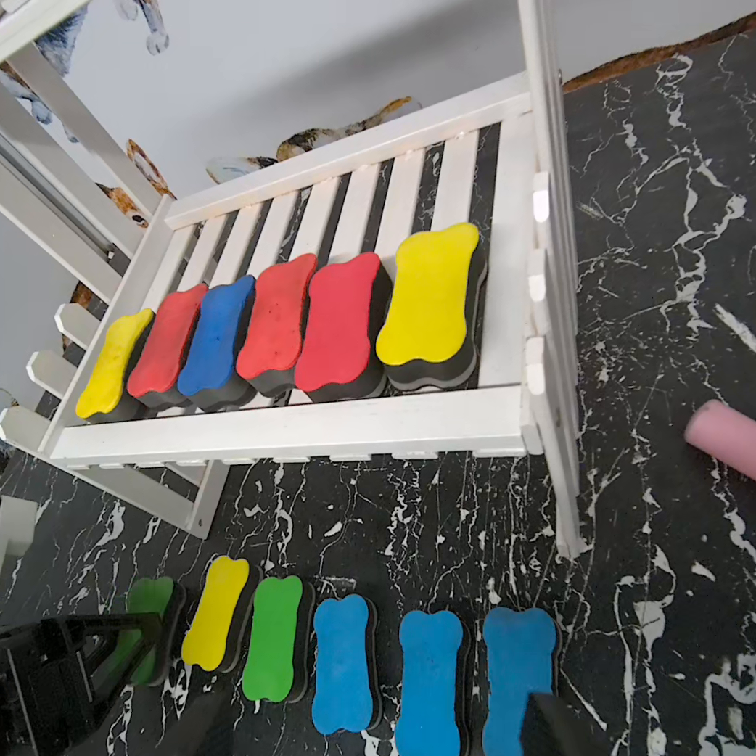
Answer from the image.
**does the green eraser at pixel [276, 681] fall within 20 inches of gripper tips**
Yes.

**does the red eraser at pixel [169, 339] fall within 16 inches of gripper tips**
Yes.

**does the yellow eraser at pixel [218, 627] fall within 7 inches of gripper tips**
No.

**does the blue eraser at pixel [522, 636] fall within 4.5 inches of gripper tips**
No.

